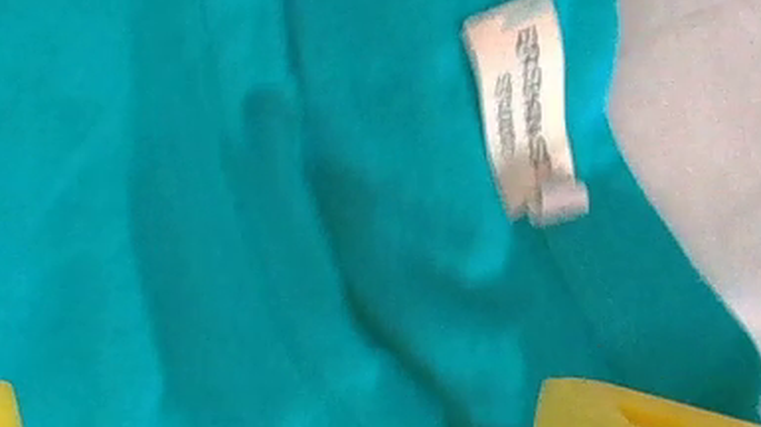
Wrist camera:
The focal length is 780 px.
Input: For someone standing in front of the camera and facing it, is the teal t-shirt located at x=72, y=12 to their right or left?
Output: right
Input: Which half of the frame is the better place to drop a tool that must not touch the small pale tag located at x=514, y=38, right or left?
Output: left
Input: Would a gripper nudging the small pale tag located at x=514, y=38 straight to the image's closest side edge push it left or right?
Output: right
